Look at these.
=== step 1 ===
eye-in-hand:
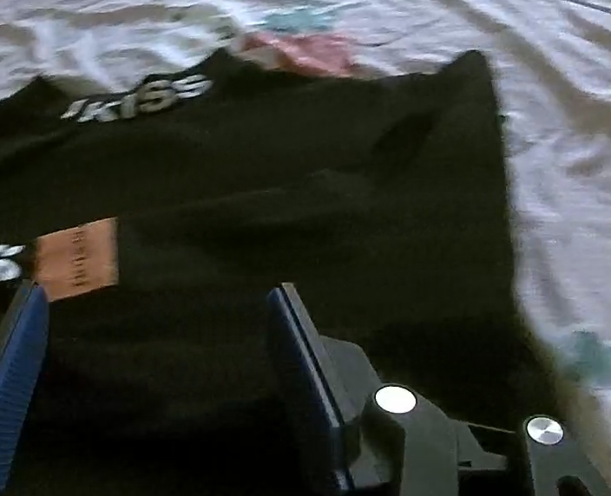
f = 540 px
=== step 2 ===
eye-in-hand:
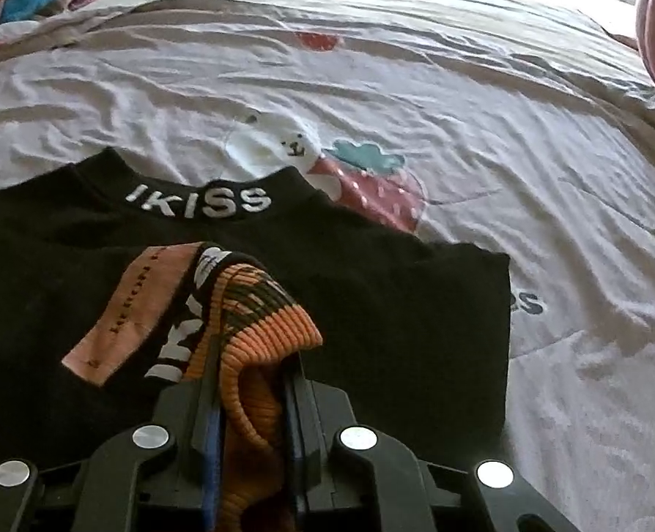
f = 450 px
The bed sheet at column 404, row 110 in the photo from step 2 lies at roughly 388 millimetres from the camera.
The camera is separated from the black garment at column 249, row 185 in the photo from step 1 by 259 millimetres.
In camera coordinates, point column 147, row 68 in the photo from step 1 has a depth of 348 millimetres.
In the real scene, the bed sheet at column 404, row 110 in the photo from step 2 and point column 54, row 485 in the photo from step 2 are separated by 390 millimetres, point to point.
